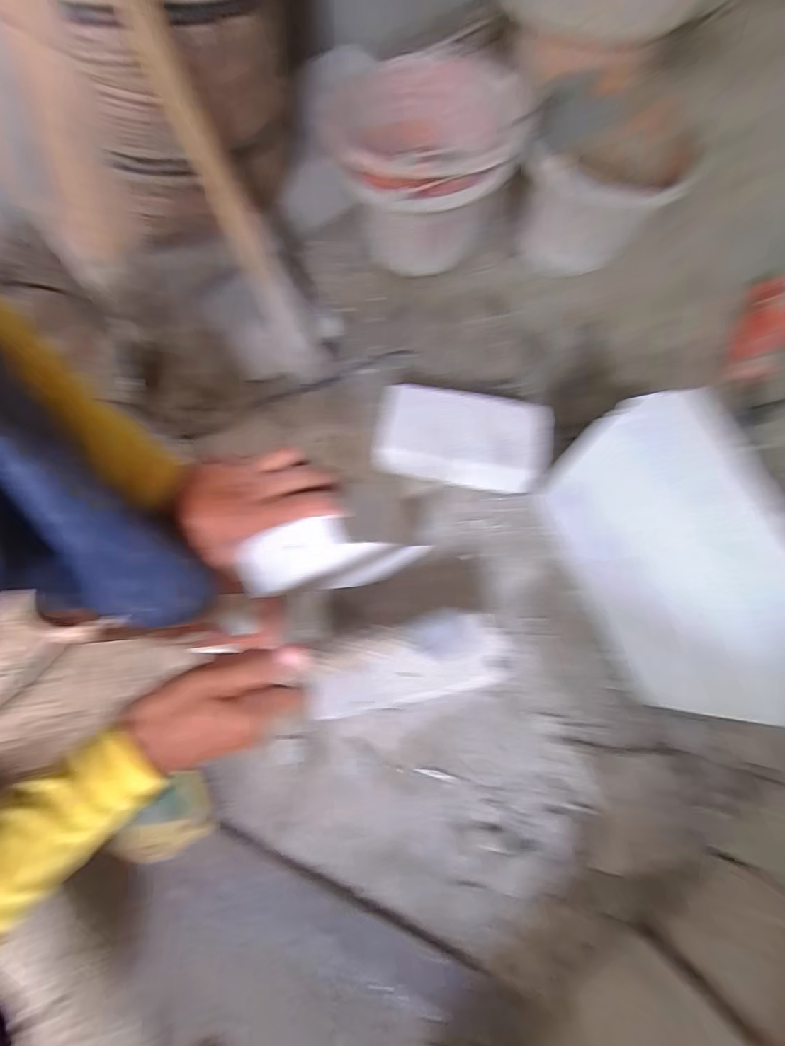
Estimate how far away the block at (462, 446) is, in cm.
58.3
